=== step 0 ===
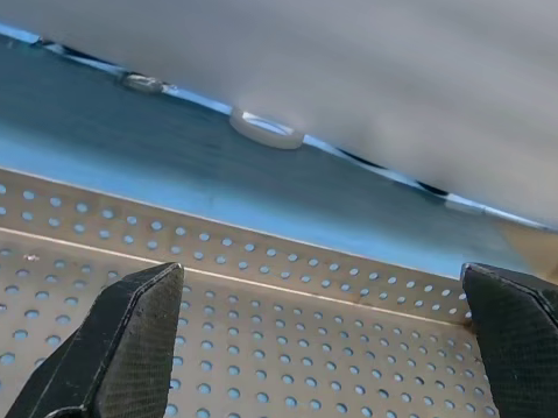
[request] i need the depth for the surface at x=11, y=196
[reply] The surface at x=11, y=196 is at a depth of 26.8 cm.
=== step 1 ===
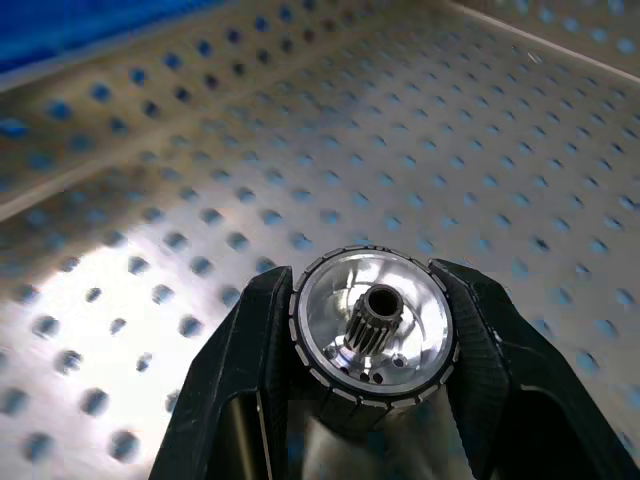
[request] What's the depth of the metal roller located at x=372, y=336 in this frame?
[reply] The metal roller located at x=372, y=336 is at a depth of 8.3 cm.
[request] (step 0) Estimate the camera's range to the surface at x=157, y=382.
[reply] The surface at x=157, y=382 appears at a camera distance of 8.2 cm.
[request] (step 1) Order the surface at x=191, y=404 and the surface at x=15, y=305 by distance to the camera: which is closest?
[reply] Of the surface at x=191, y=404 and the surface at x=15, y=305, the lower depth value goes to the surface at x=191, y=404.
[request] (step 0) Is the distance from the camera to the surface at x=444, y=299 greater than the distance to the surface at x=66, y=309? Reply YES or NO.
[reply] YES.
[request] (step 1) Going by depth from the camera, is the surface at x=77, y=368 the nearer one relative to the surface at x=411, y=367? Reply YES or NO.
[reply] NO.
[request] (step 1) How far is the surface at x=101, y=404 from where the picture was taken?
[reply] The camera is separated from the surface at x=101, y=404 by 10.0 cm.
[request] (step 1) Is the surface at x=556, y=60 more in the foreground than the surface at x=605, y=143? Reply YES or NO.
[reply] NO.
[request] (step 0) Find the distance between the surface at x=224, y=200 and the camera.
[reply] From where the picture was taken, the surface at x=224, y=200 is about 39.3 cm away.
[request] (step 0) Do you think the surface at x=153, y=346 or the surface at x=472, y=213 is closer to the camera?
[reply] For the surface at x=153, y=346 versus the surface at x=472, y=213, closer to the camera is the surface at x=153, y=346.
